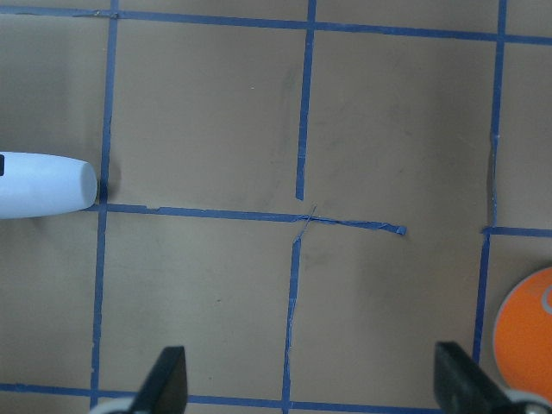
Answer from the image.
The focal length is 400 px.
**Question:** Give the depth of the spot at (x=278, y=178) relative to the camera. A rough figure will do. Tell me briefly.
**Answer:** Around 20 inches.

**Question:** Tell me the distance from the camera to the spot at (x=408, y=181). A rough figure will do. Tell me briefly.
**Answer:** 20 inches or so.

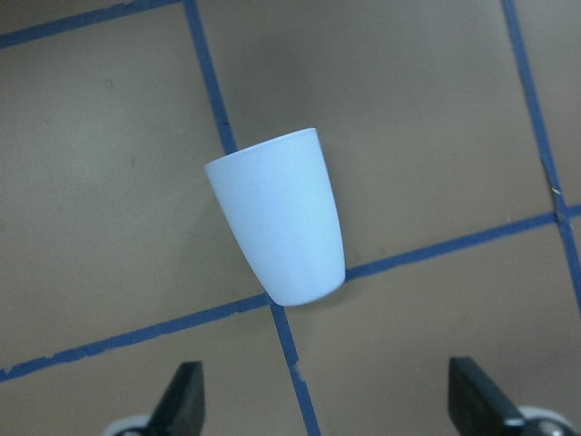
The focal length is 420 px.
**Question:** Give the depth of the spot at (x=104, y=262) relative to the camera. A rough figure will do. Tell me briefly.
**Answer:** Around 13 inches.

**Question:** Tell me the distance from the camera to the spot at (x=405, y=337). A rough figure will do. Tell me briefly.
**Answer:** 13 inches or so.

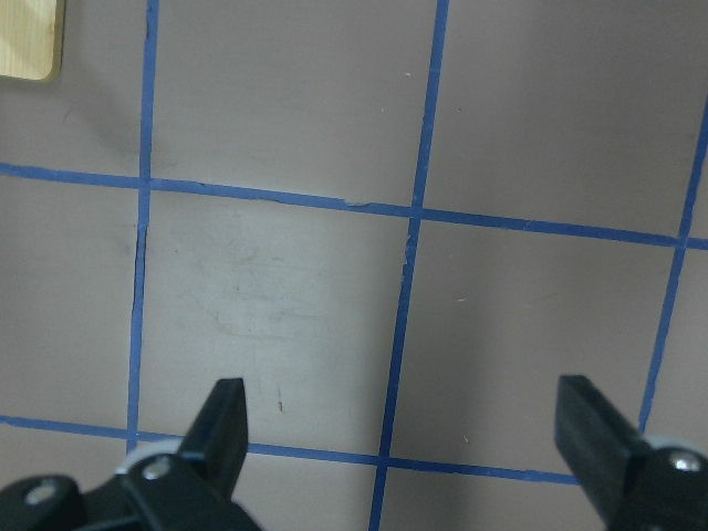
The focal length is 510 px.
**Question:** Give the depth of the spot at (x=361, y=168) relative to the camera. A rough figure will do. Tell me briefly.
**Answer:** Around 18 inches.

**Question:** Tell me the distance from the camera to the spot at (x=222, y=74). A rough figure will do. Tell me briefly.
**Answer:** 17 inches or so.

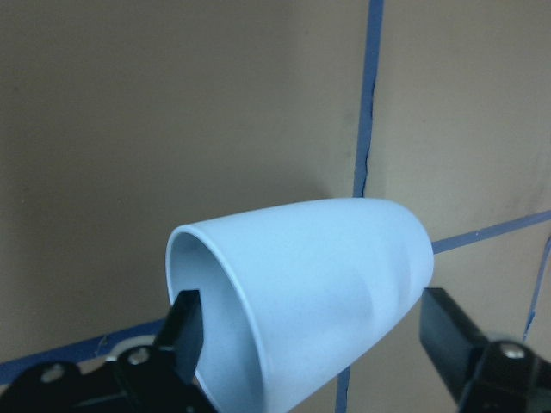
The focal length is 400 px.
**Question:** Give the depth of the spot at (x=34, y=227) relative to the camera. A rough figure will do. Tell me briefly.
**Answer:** Around 6 inches.

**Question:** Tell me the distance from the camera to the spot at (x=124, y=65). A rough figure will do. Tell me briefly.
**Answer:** 6 inches or so.

